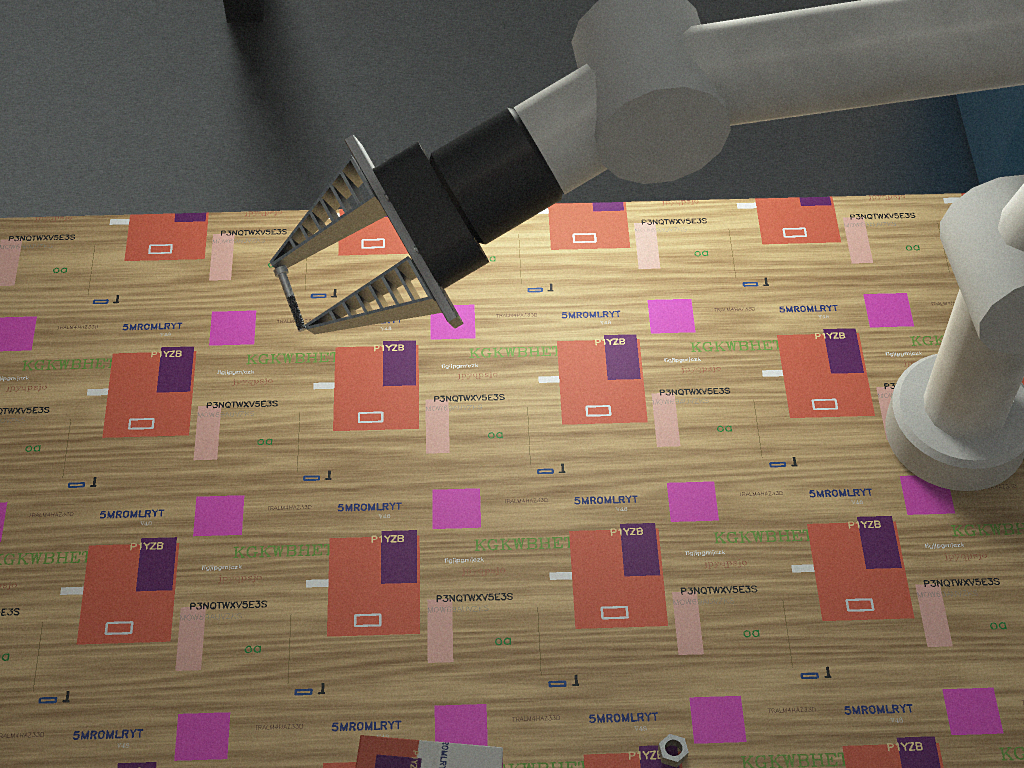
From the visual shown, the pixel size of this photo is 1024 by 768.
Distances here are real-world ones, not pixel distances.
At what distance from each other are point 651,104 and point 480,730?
1.304ft

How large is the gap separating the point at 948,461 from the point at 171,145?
5.582 ft

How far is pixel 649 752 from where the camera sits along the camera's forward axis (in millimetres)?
1039

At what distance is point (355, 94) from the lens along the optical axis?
2.637 meters

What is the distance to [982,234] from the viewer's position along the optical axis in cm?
101.1

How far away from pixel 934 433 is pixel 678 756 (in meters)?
0.281

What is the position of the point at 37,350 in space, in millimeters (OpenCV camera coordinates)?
(-335, -24, 1216)

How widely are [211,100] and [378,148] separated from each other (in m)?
0.278

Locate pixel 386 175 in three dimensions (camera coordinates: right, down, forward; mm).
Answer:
(-68, -113, 936)

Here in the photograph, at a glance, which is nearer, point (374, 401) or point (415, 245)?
point (415, 245)

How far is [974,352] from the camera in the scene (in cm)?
106.4

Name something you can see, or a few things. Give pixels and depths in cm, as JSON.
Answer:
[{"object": "bolt", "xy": [282, 274], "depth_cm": 95.3}]

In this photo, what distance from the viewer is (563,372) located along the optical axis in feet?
3.957

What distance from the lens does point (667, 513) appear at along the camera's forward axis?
1.138 meters

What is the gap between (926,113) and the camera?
2616 millimetres

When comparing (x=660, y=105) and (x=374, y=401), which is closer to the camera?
(x=660, y=105)

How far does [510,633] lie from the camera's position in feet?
3.563

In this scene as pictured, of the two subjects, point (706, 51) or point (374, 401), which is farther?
point (374, 401)
